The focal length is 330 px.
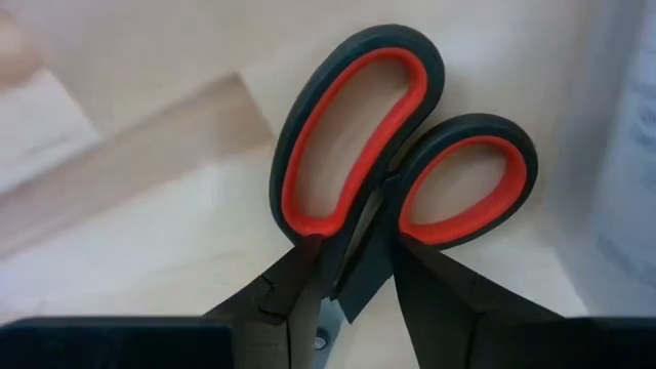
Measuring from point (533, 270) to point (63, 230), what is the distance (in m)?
0.173

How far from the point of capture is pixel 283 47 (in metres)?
0.087

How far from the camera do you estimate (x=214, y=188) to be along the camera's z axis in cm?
10.9

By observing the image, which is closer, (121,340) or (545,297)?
(121,340)

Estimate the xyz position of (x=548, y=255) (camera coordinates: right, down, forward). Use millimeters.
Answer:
(76, 24, 114)

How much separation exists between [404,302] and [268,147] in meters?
0.061

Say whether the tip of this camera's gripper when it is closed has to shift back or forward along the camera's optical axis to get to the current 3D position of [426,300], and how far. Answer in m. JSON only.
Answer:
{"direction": "back", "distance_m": 0.029}

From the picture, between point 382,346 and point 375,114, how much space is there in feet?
0.334

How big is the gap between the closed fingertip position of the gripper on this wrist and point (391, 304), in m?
0.036

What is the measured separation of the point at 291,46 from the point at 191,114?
36mm

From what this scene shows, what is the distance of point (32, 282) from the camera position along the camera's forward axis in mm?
137

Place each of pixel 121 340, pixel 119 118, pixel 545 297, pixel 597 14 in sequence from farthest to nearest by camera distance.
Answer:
pixel 545 297 → pixel 119 118 → pixel 597 14 → pixel 121 340

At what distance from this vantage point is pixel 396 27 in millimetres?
80

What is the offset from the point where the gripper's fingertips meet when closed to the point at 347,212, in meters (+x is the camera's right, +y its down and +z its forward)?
(-0.005, -0.011, -0.007)

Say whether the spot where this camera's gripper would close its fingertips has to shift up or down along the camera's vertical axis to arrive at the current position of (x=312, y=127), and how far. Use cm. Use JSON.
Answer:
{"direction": "up", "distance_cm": 3.6}

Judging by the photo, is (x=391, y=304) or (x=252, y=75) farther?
(x=391, y=304)

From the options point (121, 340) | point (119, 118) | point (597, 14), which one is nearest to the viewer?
point (121, 340)

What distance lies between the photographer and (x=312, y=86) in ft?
0.284

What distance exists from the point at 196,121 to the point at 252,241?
1.79 inches

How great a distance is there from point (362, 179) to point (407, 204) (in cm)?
1.6

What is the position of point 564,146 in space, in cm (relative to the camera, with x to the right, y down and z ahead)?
(6.7, -1.2, 9.5)

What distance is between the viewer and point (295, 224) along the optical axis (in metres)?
0.106

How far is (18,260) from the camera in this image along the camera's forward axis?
0.430ft

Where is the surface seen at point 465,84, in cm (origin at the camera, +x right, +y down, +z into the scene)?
(3.6, -2.8, 8.8)

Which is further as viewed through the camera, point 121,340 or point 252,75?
point 252,75

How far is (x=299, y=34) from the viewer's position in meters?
0.085

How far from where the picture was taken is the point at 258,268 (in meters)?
0.125
